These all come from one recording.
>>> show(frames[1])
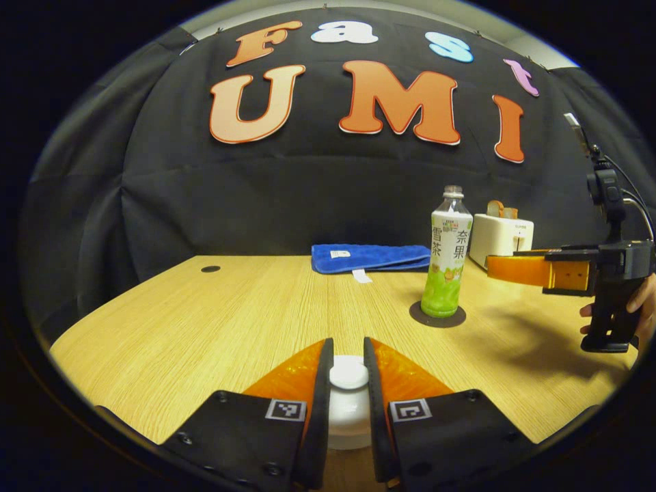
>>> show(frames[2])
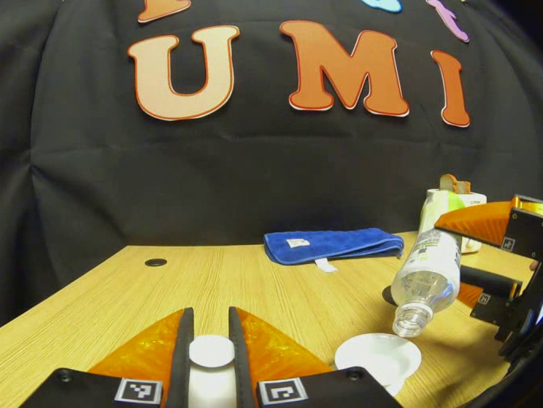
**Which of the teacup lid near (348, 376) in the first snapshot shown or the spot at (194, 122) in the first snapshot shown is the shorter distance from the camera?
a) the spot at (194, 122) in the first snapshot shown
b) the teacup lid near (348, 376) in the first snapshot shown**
b) the teacup lid near (348, 376) in the first snapshot shown

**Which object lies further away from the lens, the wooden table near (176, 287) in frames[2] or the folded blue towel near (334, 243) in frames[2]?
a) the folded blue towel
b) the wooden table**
a) the folded blue towel

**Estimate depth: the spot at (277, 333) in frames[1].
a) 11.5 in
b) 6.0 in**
a) 11.5 in

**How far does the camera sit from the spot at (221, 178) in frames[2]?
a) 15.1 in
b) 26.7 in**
b) 26.7 in

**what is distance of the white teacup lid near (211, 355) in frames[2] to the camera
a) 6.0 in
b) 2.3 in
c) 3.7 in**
c) 3.7 in

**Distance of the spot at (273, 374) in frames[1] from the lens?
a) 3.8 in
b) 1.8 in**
a) 3.8 in

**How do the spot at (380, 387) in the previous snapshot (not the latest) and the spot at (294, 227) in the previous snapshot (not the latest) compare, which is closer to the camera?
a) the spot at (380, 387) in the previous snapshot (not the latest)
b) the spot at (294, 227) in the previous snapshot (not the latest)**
a) the spot at (380, 387) in the previous snapshot (not the latest)

